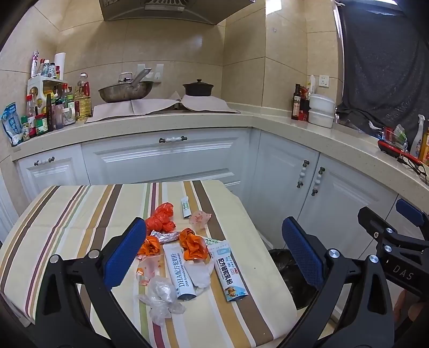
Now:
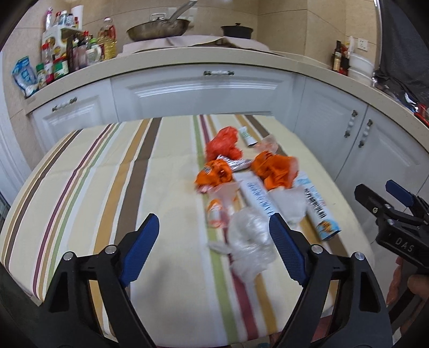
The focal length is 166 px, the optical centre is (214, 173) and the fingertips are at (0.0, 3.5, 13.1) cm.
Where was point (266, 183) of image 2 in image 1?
[184, 255]
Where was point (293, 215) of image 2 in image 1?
[199, 283]
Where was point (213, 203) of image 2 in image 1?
[137, 270]
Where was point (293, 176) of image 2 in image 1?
[205, 250]
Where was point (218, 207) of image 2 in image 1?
[141, 274]
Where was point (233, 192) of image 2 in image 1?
[156, 261]
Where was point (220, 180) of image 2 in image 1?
[150, 252]
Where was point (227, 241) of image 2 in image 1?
[147, 295]
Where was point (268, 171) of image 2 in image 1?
[187, 245]
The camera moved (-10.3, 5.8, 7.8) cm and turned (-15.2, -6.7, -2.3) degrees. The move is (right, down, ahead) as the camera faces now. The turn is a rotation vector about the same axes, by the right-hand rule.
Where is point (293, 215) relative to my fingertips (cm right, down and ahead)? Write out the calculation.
In image 1: (199, 283)
Lens distortion: too large to triangulate
Estimated depth: about 18.9 cm
Right of the camera: about 10.0 cm
Down from the camera: about 5.4 cm
From the fingertips = (right, down, depth) - fingertips = (10.0, 5.4, 18.9) - (0.0, 3.5, 13.1) = (10.0, 1.9, 5.8) cm
Would the fingertips close on that exact spot? no
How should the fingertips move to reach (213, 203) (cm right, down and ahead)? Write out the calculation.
In image 1: (137, 270)
Lens distortion: too large to triangulate
Estimated depth: about 19.2 cm
Right of the camera = (x - centre x) * depth / focal length = (213 - 214) * 19.2 / 166 = -0.1 cm
Down from the camera = (y - centre y) * depth / focal length = (203 - 173) * 19.2 / 166 = 3.5 cm
From the fingertips = (right, down, depth) - fingertips = (-0.1, 3.5, 19.2) - (0.0, 3.5, 13.1) = (-0.1, 0.0, 6.1) cm
Would the fingertips close on that exact spot? no
